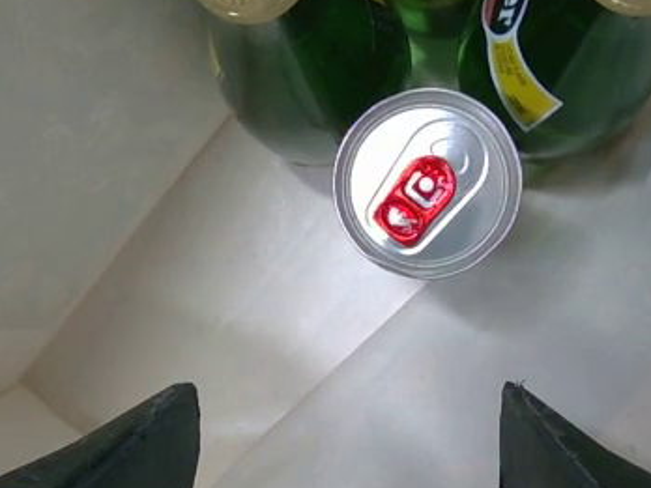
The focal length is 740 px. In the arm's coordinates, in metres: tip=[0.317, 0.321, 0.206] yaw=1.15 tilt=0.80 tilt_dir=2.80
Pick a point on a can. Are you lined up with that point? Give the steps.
Can: at (429, 171)
Spot straight below the gripper: (394, 322)
Offset right in the picture: about 0.016 m
Offset up in the picture: about 0.052 m
Picture right, in the arm's axes = (cos(yaw), sin(yaw)) = (cos(1.15), sin(1.15)) = (0.408, 0.913)
Picture up, in the arm's axes = (-sin(yaw), cos(yaw)) = (-0.913, 0.408)
Move = offset right * picture right + offset up * picture up = 0.016 * (0.408, 0.913) + 0.052 * (-0.913, 0.408) = (-0.041, 0.036) m
Target = tip + move = (0.317, 0.321) + (-0.041, 0.036) = (0.276, 0.357) m
Distance to move = sqrt((-0.041)^2 + 0.036^2) = 0.055 m
Lined up (within 0.02 m)? 0.055 >= 0.02, so no
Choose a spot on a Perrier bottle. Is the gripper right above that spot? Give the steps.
Perrier bottle: at (567, 43)
Spot straight below the gripper: (394, 322)
Offset right in the picture: about 0.052 m
Offset up in the picture: about 0.085 m
Picture right, in the arm's axes = (cos(yaw), sin(yaw)) = (cos(1.15), sin(1.15)) = (0.408, 0.913)
Picture up, in the arm's axes = (-sin(yaw), cos(yaw)) = (-0.913, 0.408)
Move = offset right * picture right + offset up * picture up = 0.052 * (0.408, 0.913) + 0.085 * (-0.913, 0.408) = (-0.056, 0.082) m
Target = tip + move = (0.317, 0.321) + (-0.056, 0.082) = (0.261, 0.403) m
Distance to move = sqrt((-0.056)^2 + 0.082^2) = 0.099 m
Lined up (within 0.02 m)? 0.099 >= 0.02, so no
